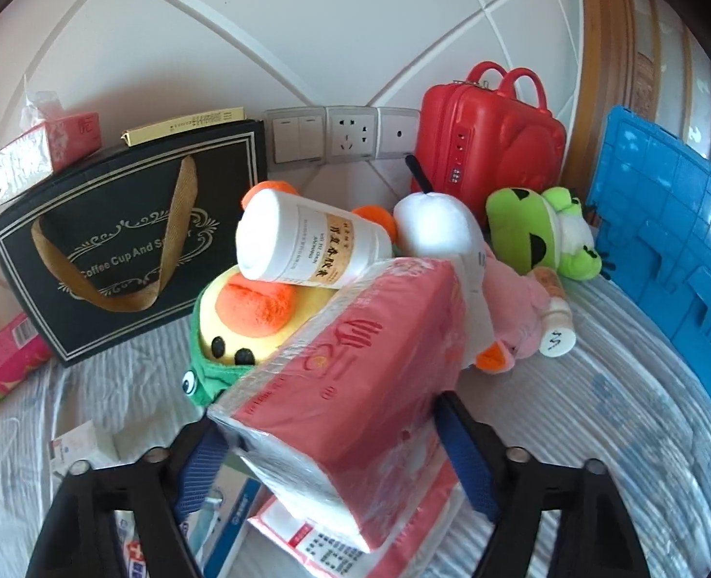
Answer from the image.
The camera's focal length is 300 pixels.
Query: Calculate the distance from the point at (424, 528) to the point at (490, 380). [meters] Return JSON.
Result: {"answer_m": 0.166}
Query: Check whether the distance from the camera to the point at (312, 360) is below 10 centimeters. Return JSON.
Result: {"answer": true}
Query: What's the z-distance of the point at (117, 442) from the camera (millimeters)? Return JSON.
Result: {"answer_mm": 161}
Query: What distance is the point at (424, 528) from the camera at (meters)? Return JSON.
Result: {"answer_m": 0.108}
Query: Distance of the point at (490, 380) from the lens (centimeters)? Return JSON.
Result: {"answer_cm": 24.4}
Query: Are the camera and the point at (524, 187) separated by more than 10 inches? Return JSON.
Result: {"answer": true}
